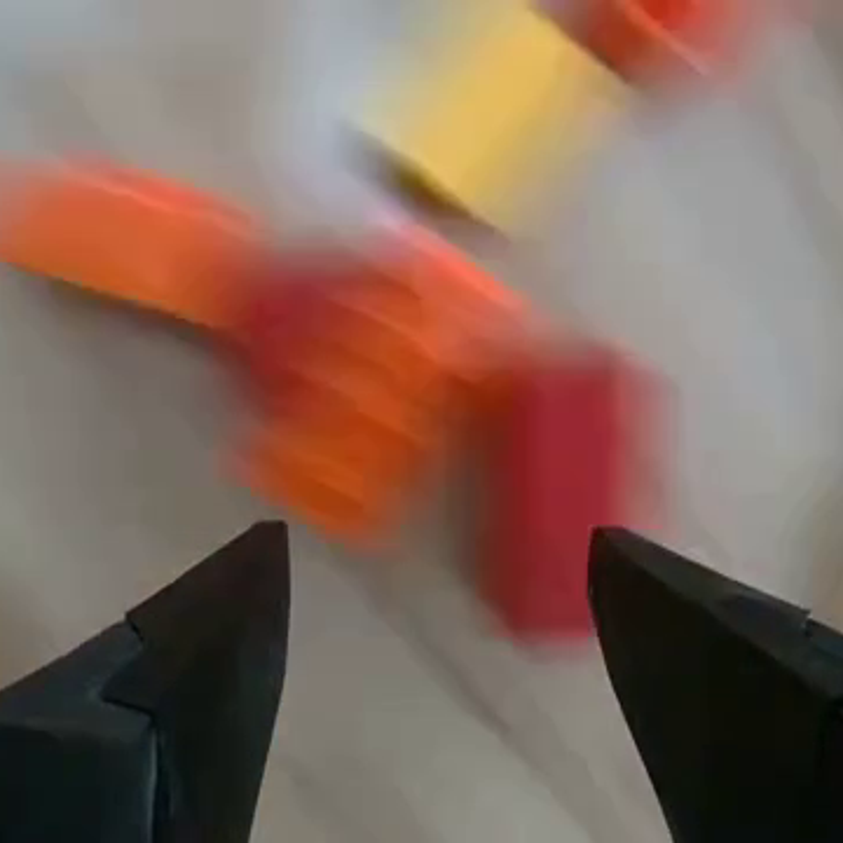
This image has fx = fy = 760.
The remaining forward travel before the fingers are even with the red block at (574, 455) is two inches.
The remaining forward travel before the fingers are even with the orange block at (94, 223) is two inches.
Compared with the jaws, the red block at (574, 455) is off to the right.
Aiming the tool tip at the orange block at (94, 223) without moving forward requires three inches left and two inches up.
